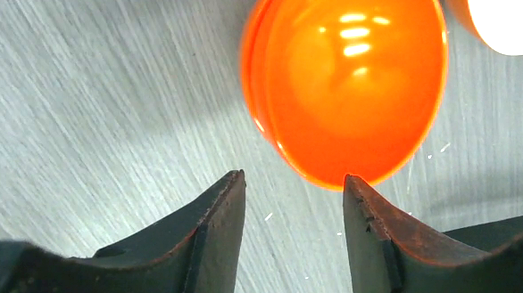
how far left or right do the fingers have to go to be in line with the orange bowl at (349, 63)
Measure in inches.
right: 1.2 in

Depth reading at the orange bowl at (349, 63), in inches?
8.7 in

